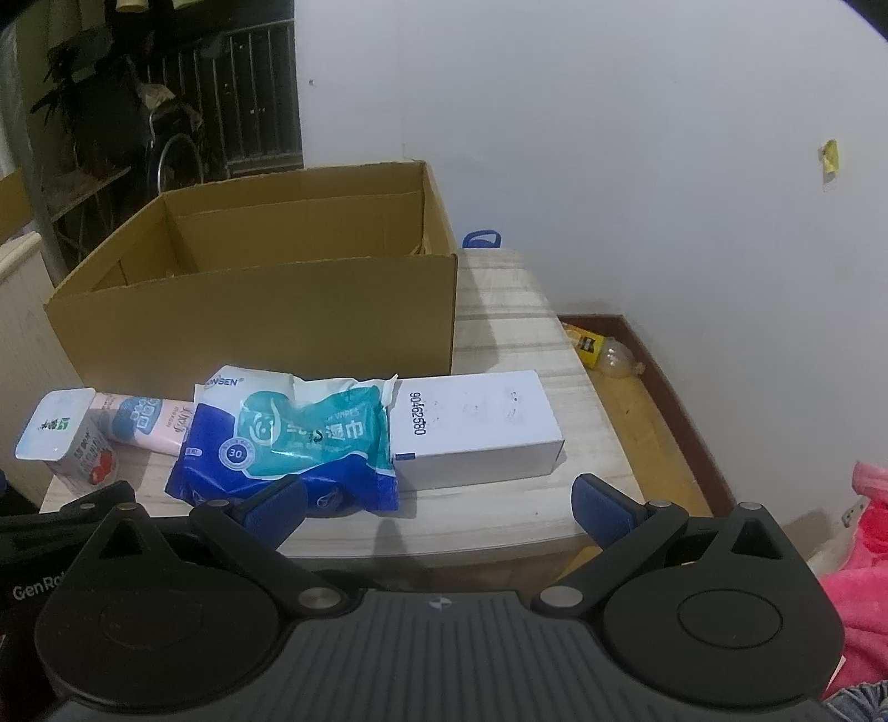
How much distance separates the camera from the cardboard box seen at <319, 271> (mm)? 212 millimeters.
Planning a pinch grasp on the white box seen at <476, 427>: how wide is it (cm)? 6.7 centimeters.
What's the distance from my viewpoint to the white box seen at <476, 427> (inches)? 9.1 inches.
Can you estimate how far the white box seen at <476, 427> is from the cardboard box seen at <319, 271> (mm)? 121 millimeters.
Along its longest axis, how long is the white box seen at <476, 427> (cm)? 9.5 centimeters.
